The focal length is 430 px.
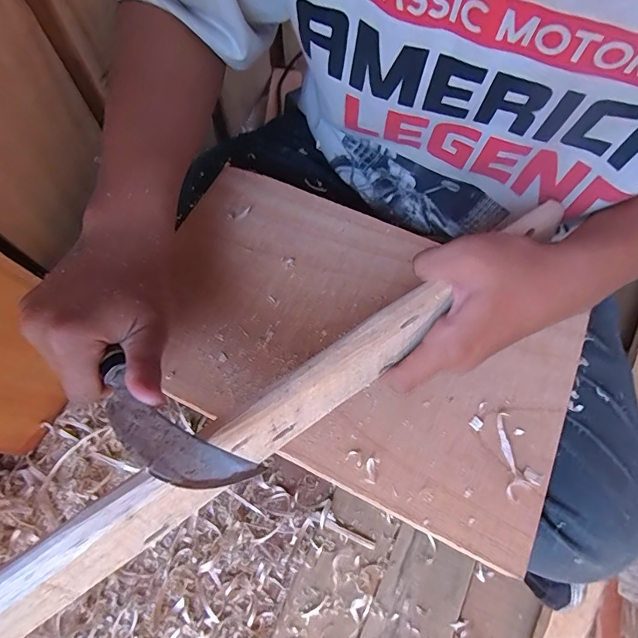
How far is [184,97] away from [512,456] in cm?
34.1

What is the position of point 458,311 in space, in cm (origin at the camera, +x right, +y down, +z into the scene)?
(8.4, -0.4, 26.0)

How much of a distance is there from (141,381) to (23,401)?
0.324m

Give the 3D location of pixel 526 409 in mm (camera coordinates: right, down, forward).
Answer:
(146, 64, 303)

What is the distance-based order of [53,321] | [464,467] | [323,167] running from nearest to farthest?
1. [53,321]
2. [464,467]
3. [323,167]

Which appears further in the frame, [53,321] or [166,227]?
[166,227]

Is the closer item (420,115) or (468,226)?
(420,115)

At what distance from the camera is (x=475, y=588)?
0.482 m

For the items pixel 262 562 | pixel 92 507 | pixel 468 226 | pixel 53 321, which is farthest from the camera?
pixel 262 562

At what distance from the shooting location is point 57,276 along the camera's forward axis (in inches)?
10.38

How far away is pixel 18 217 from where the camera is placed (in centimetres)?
35.5

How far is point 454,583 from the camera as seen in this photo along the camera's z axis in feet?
1.582

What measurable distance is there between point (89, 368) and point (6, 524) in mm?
383

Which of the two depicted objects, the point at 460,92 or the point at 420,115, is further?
the point at 420,115

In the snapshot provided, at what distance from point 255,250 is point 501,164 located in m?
0.200

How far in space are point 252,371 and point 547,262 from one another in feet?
0.674

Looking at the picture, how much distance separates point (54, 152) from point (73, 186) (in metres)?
0.037

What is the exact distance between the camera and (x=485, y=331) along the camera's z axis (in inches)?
10.22

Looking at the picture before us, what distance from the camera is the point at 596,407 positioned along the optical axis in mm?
322

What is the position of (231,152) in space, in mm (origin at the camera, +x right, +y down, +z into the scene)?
(-87, -165, 429)

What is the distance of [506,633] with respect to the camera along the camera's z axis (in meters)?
0.468

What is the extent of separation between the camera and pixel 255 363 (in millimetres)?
315

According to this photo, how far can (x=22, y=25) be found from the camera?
0.298m
